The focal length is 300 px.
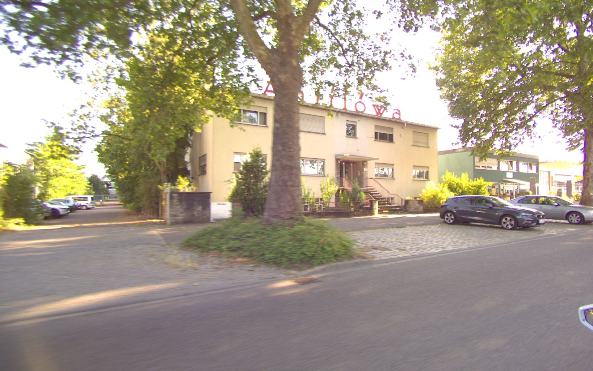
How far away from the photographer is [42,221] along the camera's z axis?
146 cm

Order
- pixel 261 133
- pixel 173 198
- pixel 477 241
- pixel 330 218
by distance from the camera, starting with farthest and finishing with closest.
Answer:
pixel 261 133 > pixel 330 218 > pixel 173 198 > pixel 477 241

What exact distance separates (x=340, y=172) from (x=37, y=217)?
26813mm

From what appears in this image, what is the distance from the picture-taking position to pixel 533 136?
22691 mm

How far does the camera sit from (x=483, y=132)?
22548 mm

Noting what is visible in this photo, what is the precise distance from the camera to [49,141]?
1590mm

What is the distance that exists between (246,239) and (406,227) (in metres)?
8.86

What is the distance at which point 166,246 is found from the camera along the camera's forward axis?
360 inches

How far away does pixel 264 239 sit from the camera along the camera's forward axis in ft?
24.3

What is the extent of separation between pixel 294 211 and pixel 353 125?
19415 millimetres

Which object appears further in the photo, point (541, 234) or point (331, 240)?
point (541, 234)

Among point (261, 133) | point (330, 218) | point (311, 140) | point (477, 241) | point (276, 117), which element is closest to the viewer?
point (276, 117)

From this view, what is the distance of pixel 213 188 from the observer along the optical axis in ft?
64.1

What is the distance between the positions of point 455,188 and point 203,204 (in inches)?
857

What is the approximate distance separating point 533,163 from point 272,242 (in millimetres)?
48316

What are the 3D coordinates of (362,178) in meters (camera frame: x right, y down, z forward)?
(5.43, -0.79, 26.11)

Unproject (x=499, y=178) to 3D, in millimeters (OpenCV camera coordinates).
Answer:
(24544, -1051, 37240)

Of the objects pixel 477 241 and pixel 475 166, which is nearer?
pixel 477 241

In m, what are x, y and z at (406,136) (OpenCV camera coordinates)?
(10.34, -4.71, 29.19)

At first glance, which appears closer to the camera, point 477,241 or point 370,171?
point 477,241

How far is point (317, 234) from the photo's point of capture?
295 inches

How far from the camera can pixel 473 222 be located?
15601 millimetres

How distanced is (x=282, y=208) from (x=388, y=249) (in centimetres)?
319
